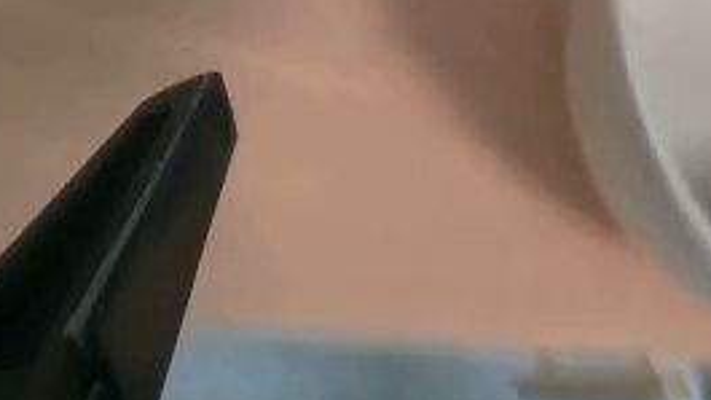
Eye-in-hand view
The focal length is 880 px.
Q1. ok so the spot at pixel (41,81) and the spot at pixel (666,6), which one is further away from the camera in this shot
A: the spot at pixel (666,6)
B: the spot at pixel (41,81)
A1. A

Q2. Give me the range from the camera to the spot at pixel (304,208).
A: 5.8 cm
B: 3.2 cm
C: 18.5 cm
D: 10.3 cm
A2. C

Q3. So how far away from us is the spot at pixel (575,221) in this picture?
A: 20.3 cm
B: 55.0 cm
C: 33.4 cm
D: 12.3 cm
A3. A

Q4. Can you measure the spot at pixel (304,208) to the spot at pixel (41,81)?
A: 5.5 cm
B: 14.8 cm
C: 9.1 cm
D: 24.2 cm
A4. A

